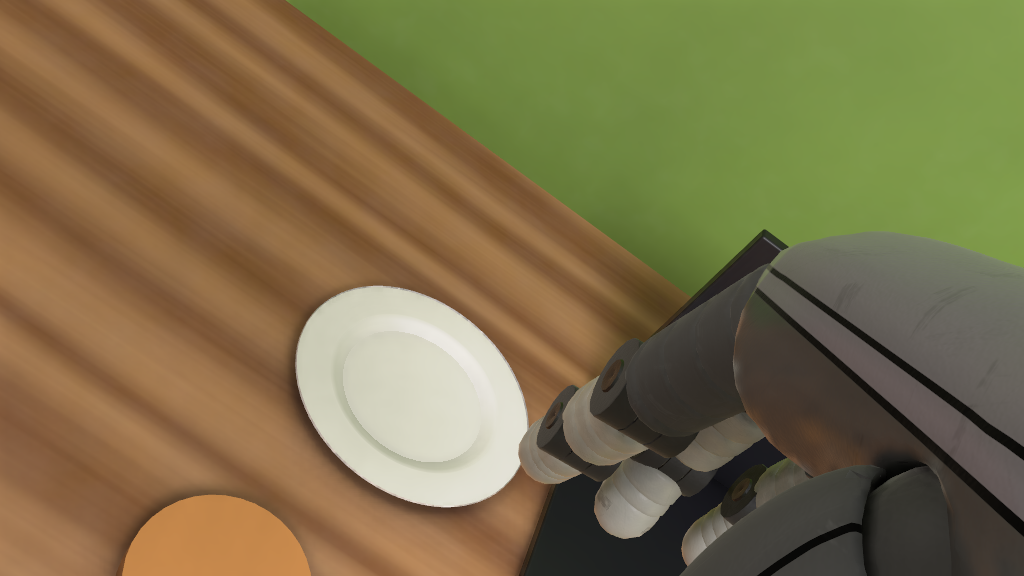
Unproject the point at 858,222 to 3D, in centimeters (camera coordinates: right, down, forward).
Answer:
(36.4, -6.9, 99.2)

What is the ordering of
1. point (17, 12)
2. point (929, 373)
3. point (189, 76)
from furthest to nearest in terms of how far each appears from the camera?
1. point (189, 76)
2. point (17, 12)
3. point (929, 373)

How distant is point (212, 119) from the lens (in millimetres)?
738

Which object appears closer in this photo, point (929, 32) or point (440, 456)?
point (440, 456)

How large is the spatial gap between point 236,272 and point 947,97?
0.672 meters

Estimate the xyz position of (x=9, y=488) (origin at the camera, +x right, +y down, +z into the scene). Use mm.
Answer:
(-258, 103, 486)

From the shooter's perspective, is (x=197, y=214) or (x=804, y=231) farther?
(x=804, y=231)

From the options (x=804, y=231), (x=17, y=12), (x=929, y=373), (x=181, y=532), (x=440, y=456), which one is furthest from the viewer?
(x=804, y=231)

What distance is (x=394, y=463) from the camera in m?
0.610

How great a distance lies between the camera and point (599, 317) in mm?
845

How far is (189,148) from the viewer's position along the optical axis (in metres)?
0.705

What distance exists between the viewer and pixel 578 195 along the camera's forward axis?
1072 millimetres

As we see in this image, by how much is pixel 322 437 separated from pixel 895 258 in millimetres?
525

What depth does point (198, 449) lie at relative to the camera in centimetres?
55.6

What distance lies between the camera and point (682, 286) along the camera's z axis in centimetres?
110.0

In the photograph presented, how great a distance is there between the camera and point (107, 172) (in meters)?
0.650

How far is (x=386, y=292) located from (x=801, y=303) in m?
0.610

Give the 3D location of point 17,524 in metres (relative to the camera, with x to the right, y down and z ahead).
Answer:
(-0.250, 0.119, 0.477)

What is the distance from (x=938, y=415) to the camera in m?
0.075

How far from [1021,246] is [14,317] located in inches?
35.54

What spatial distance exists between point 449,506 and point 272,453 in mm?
118

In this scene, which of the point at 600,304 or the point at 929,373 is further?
the point at 600,304

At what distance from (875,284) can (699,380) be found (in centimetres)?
4.8
